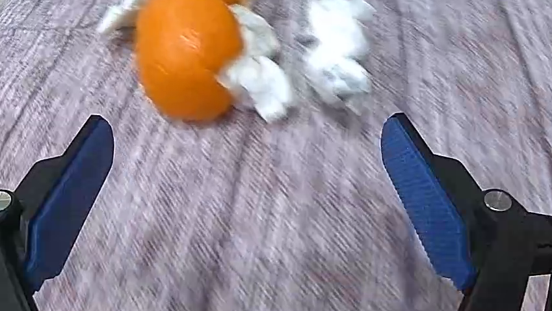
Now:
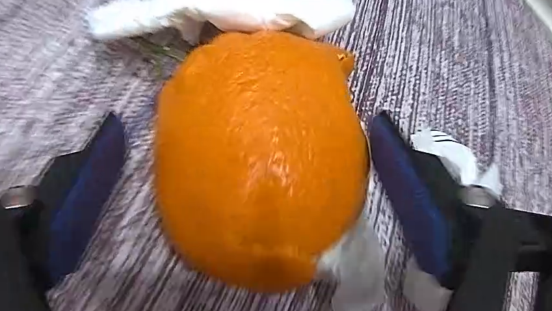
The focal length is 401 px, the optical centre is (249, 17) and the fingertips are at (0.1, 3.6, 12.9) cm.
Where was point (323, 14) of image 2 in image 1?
out of view
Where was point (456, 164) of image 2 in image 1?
[326, 6]
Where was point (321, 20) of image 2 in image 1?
out of view
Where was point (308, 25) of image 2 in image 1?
out of view
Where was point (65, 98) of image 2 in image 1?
[99, 76]
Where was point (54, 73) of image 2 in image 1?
[90, 69]
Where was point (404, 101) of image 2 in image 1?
out of view
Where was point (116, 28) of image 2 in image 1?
[107, 25]
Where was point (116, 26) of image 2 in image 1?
[107, 24]
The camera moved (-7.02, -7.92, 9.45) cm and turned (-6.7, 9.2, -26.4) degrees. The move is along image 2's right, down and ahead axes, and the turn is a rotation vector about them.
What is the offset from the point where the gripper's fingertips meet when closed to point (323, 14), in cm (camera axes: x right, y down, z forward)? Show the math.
In image 1: out of view, so can't triangulate
Estimated depth ≈ 14.8 cm
Right of the camera = (x − centre x) × depth / focal length = (323 − 249) × 14.8 / 401 = 2.7 cm
Down from the camera = (y − centre y) × depth / focal length = (14 − 17) × 14.8 / 401 = -0.1 cm
Offset = (right, down, depth) − fingertips = (2.7, -0.1, 14.8) − (0.1, 3.6, 12.9) = (2.6, -3.7, 1.9) cm
Would closing now pinch that exact spot? no
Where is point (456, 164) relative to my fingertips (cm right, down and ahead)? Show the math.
In image 1: (326, 6)
Lens distortion: too large to triangulate
Estimated depth ≈ 14.0 cm
Right of the camera ≈ 8.5 cm
Down from the camera ≈ 6.0 cm
Offset = (right, down, depth) − fingertips = (8.5, 6.0, 14.0) − (0.1, 3.6, 12.9) = (8.4, 2.4, 1.1) cm
Would closing now pinch that exact spot? no
